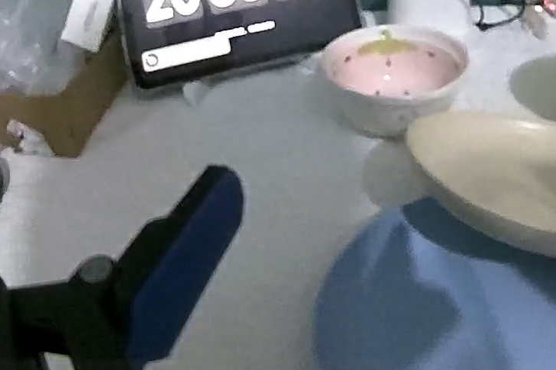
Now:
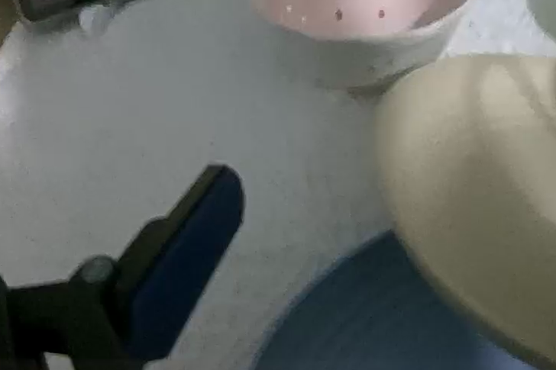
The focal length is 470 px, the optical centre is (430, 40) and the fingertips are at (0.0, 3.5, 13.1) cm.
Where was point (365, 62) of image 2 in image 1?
[398, 113]
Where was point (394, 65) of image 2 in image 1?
[415, 115]
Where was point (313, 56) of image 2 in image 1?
[365, 110]
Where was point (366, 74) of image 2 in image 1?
[398, 122]
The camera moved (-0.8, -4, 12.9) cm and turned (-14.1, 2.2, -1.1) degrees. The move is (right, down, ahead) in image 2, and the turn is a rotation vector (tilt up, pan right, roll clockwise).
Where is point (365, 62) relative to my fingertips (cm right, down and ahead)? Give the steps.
Match in image 1: (398, 113)
Lens distortion: small
Corrected for the turn = (398, 113) rotated by (14.1, -2.2, 1.1) degrees = (380, -4)
Disparity in y = -4 - 62 = -66 px
Pixels from centre = -4 - 40 = -44 px
Depth = (focal length × move down - pixels from centre × move ahead) / disparity = (470 × (-4) - (-44) × 12.9) / (-66) = (-1880 - (-567.6)) / (-66) = -1312.4 / (-66) = 19.9 cm
Right of the camera = (x - centre x) × depth / focal length = (365 - 430) × 19.9 / 470 = -2.8 cm
Down from the camera = (y - centre y) × depth / focal length = (62 - 40) × 19.9 / 470 = 0.9 cm
From the fingertips = (right, down, depth) - fingertips = (-2.8, 0.9, 19.9) - (0.0, 3.5, 13.1) = (-2.8, -2.6, 6.8) cm
Would the fingertips close on that exact spot? no
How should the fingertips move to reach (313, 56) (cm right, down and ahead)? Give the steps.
Match in image 1: (365, 110)
Lens distortion: small
Corrected for the turn = (365, 110) rotated by (14.1, -2.2, 1.1) degrees = (347, -8)
Disparity in y = -8 - 56 = -64 px
Pixels from centre = -8 - 40 = -48 px
Depth = (focal length × move down - pixels from centre × move ahead) / disparity = (470 × (-4) - (-48) × 12.9) / (-64) = (-1880 - (-619.2)) / (-64) = -1260.8 / (-64) = 19.7 cm
Right of the camera = (x - centre x) × depth / focal length = (313 - 430) × 19.7 / 470 = -4.9 cm
Down from the camera = (y - centre y) × depth / focal length = (56 - 40) × 19.7 / 470 = 0.7 cm
From the fingertips = (right, down, depth) - fingertips = (-4.9, 0.7, 19.7) - (0.0, 3.5, 13.1) = (-4.9, -2.8, 6.6) cm
Would the fingertips close on that exact spot? no
